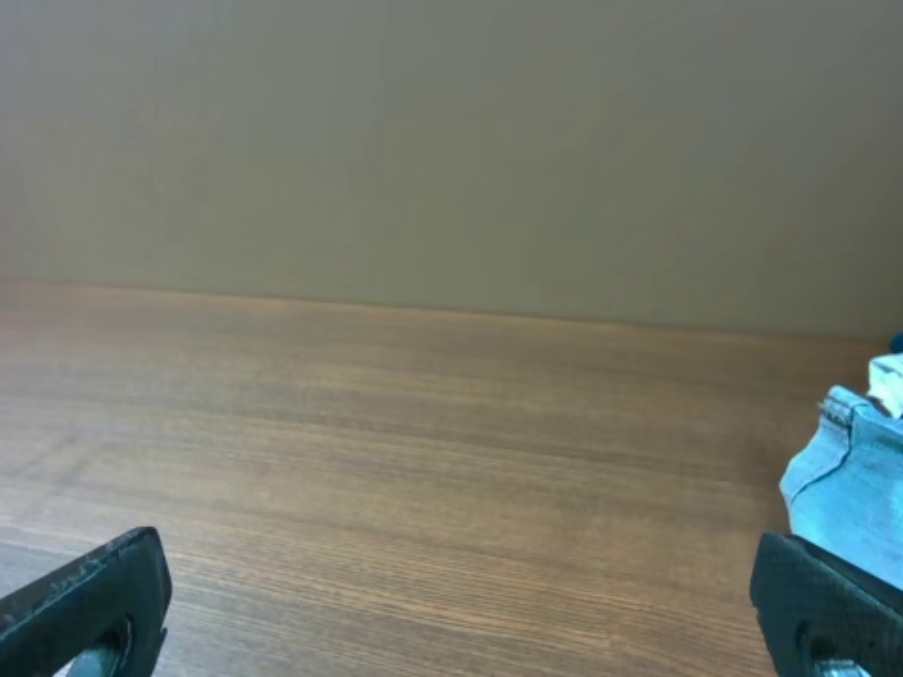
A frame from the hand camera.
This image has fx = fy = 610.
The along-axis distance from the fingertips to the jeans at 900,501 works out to 0.16 m.
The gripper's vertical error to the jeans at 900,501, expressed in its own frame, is 0.12 m down.
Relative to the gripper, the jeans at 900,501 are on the right.
